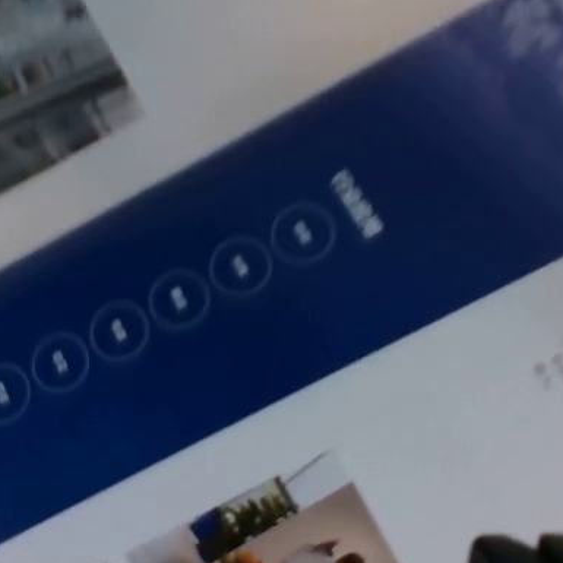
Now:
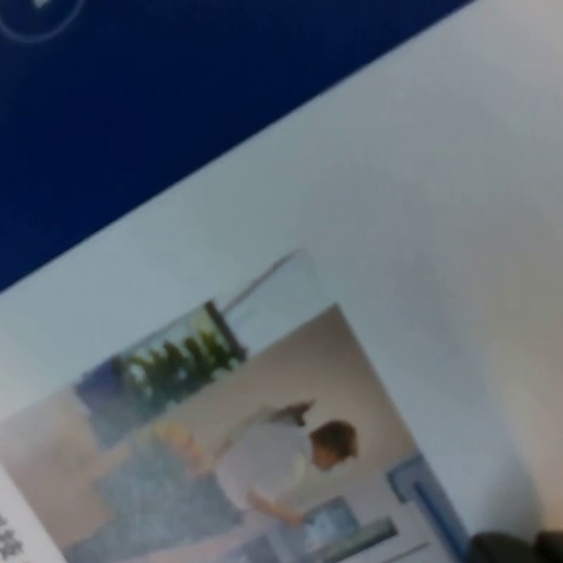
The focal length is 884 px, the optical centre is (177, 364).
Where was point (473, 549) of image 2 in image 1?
on the gripper
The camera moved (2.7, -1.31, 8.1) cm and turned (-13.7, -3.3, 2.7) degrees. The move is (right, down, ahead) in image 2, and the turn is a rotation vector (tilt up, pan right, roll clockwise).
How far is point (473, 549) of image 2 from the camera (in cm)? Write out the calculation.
In image 1: it moves with the camera, so can't triangulate
Depth ≈ 11.5 cm
